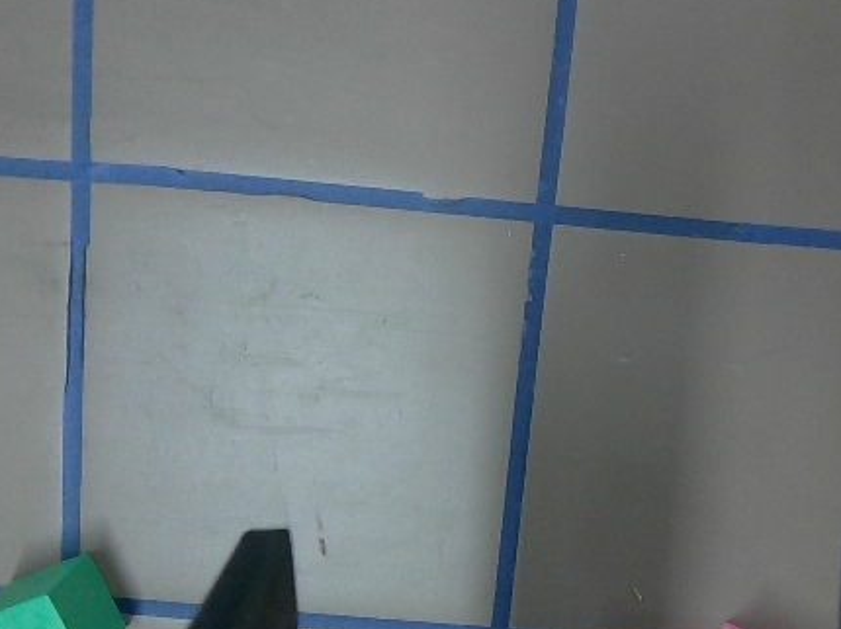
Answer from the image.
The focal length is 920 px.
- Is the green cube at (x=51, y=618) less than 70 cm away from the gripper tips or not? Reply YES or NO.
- YES
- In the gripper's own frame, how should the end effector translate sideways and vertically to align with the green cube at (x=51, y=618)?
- left 23.9 cm and down 16.3 cm
